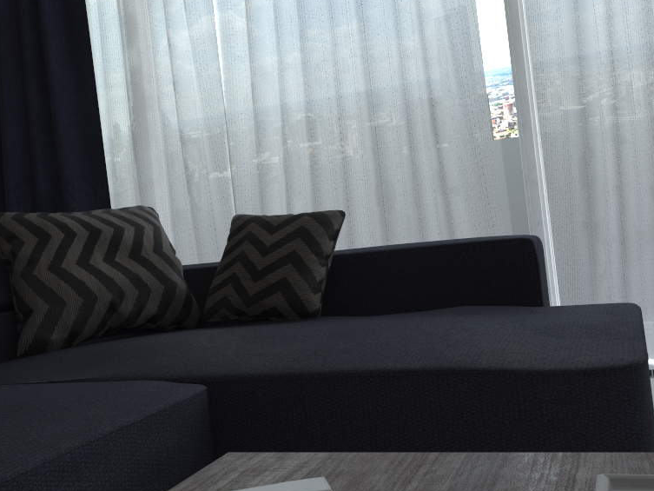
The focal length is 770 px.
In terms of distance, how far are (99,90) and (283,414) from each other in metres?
2.40

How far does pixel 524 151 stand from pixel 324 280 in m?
1.07

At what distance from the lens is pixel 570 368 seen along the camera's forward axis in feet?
4.51

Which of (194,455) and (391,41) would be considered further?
(391,41)

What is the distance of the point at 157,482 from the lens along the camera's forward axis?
54.6 inches

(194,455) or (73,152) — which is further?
(73,152)

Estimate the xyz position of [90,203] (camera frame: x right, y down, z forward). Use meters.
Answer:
(-1.06, -0.19, 3.47)

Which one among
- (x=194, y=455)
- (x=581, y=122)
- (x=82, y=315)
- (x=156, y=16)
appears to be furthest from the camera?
(x=156, y=16)

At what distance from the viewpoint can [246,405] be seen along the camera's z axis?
1605mm

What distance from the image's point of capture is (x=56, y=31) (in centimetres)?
348

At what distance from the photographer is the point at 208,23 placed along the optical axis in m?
3.26

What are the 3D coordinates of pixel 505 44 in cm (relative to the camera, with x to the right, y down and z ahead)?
(69, -78, 292)

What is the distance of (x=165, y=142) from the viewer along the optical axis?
336 cm

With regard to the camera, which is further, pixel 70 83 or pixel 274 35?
pixel 70 83

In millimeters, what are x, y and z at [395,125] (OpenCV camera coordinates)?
(273, -476, 3025)

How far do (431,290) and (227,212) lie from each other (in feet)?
4.10

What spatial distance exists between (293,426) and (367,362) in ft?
0.65

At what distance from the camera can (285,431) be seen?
1.58 meters

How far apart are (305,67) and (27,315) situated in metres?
1.47

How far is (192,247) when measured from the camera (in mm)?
3388

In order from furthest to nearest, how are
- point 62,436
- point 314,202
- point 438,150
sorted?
point 314,202 > point 438,150 > point 62,436

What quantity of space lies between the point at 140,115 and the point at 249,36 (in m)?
0.64

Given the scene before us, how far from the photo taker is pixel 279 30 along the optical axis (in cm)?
314
